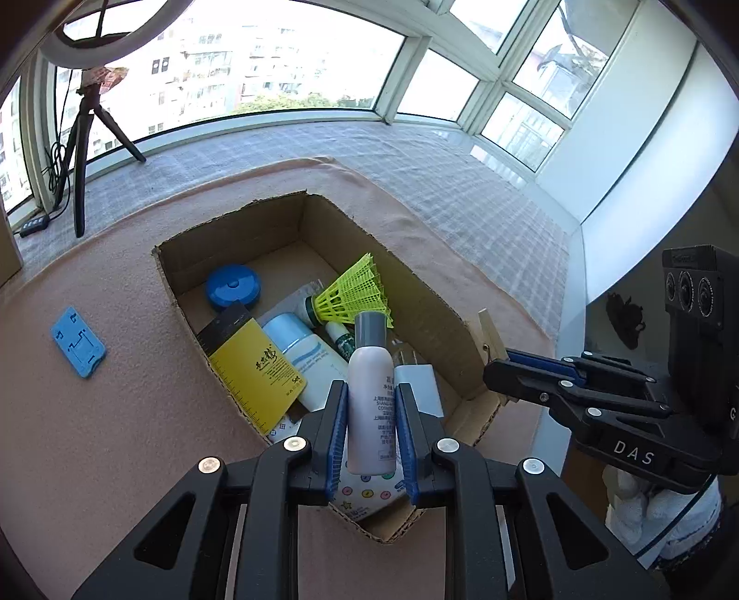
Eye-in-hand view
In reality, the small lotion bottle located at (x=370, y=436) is 0.02 meters wide.
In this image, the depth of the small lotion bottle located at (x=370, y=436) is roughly 0.10 meters.
